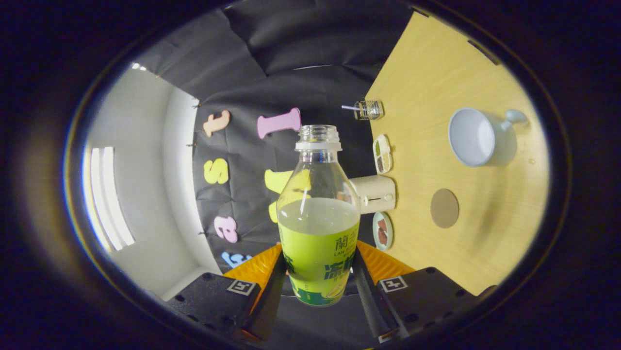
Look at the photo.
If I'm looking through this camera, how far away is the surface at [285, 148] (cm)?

Approximately 81.3 centimetres

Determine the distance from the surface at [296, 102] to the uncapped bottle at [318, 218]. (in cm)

Approximately 85.8 centimetres

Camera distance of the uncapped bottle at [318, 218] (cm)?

Approximately 9.0 centimetres

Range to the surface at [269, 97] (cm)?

Approximately 78.8 centimetres

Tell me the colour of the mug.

The mug is light blue.

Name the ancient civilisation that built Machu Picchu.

Machu Picchu was built by the Inca.

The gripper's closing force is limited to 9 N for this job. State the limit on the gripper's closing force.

The closing force is limited to 9 N.

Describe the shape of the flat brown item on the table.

It is round, like a disc.

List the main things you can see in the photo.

There is a bottle held by a gripper, a mug, a round brown disc, some small dishes, a small glass jar, and colourful letters on a black backdrop.

